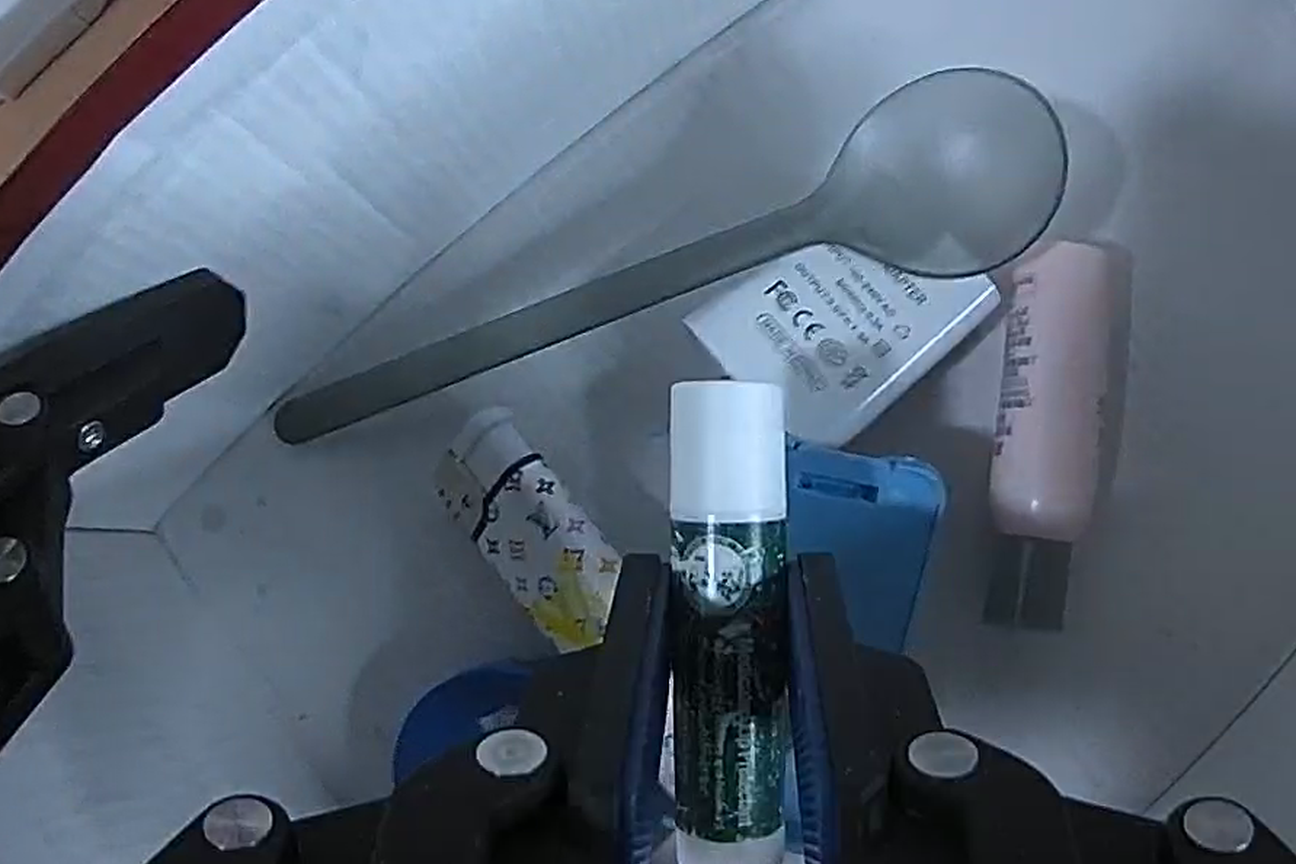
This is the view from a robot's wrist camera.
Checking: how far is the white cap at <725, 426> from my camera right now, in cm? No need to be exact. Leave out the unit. 11
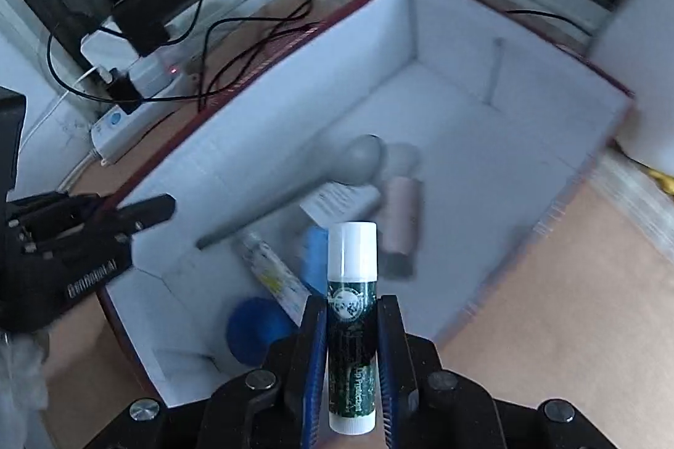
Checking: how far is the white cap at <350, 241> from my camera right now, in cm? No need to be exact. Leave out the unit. 11
